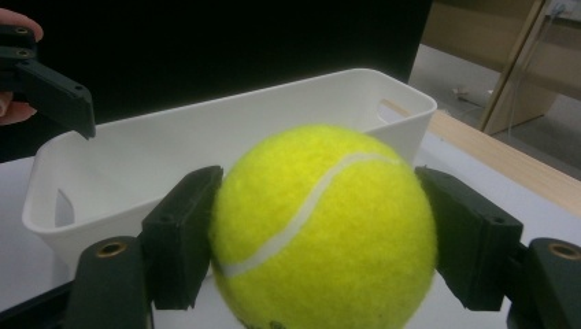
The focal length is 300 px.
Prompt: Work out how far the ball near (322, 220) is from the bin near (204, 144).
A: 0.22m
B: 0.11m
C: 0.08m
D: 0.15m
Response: A

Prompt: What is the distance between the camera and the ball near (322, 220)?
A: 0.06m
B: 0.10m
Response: A

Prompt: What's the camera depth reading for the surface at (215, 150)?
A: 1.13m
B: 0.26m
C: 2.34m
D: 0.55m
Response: B

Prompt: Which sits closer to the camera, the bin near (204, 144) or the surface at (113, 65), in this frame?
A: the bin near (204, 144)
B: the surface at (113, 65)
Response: A

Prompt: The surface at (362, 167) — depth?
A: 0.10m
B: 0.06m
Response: B

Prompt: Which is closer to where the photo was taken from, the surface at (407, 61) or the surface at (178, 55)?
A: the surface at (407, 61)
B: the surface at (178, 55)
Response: B

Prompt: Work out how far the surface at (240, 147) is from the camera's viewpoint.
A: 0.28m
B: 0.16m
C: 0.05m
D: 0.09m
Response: A

